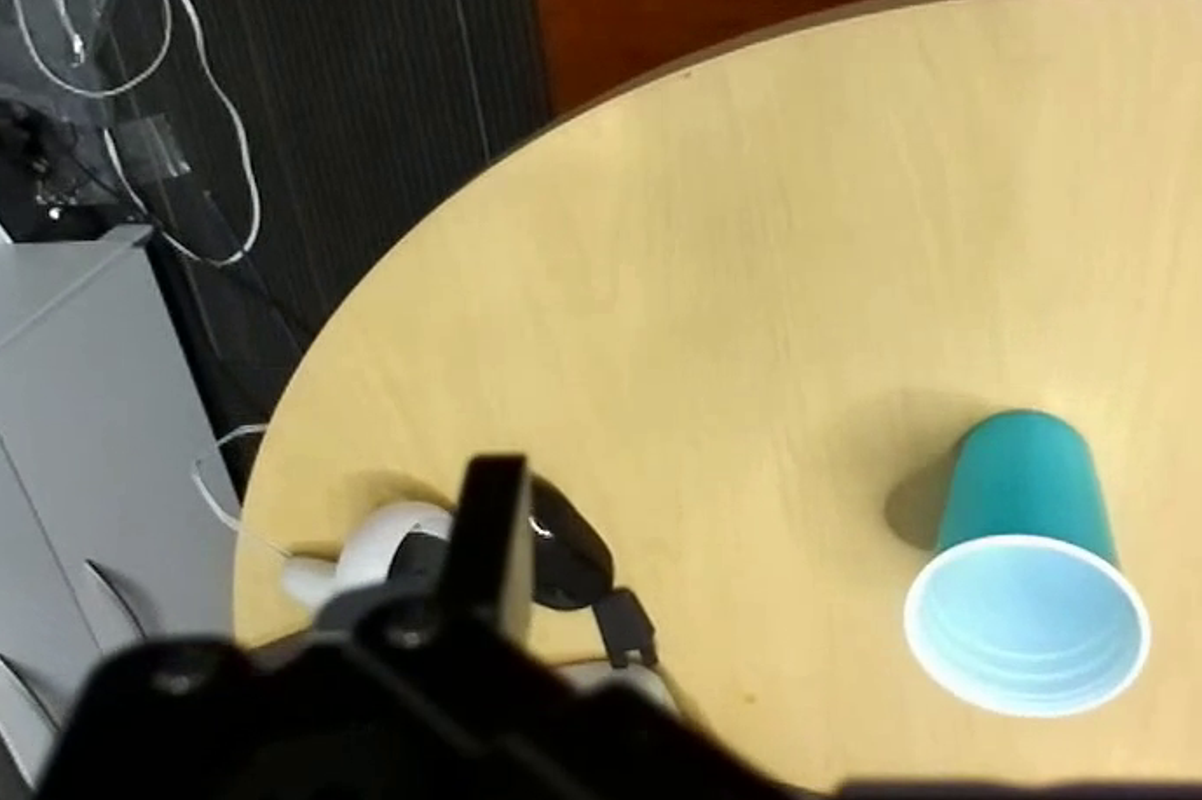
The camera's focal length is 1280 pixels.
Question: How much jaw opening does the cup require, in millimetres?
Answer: About 90 millimeters.

